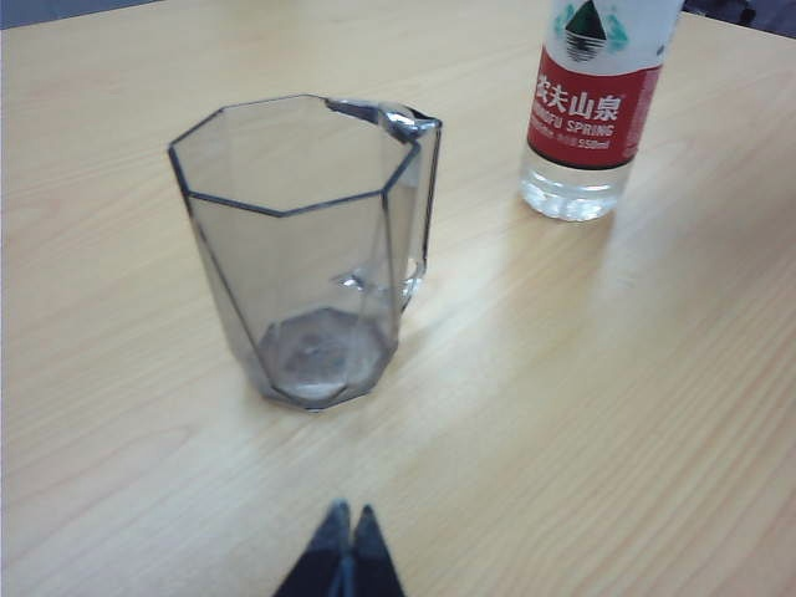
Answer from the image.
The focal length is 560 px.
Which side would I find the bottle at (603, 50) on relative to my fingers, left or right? Right.
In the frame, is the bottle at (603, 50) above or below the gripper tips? Above.
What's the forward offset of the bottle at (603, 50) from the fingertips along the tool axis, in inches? Approximately 9.3 inches.
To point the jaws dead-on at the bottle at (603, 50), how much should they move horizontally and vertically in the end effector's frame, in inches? Right: 4.0 inches; up: 2.0 inches.
